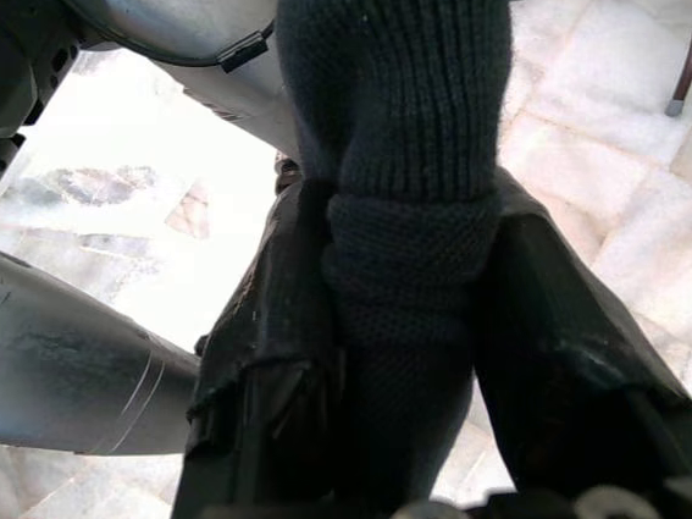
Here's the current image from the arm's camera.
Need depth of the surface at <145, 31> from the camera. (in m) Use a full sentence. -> In camera coordinates, the surface at <145, 31> has a depth of 0.282 metres.
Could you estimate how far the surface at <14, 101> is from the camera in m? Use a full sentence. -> As far as I can tell, the surface at <14, 101> is 0.262 metres from the camera.
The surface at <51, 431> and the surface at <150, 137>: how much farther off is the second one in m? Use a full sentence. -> The surface at <150, 137> is more remote from the camera than the surface at <51, 431> by 0.770 metres.
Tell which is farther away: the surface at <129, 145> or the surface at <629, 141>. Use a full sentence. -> Checking the surface at <129, 145> against the surface at <629, 141>, the farther from the camera turns out to be the surface at <129, 145>.
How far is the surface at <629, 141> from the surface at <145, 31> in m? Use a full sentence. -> The real-world distance between the surface at <629, 141> and the surface at <145, 31> is approximately 0.874 metres.
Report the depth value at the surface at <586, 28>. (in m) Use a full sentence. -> From where the picture was taken, the surface at <586, 28> is about 0.958 metres away.
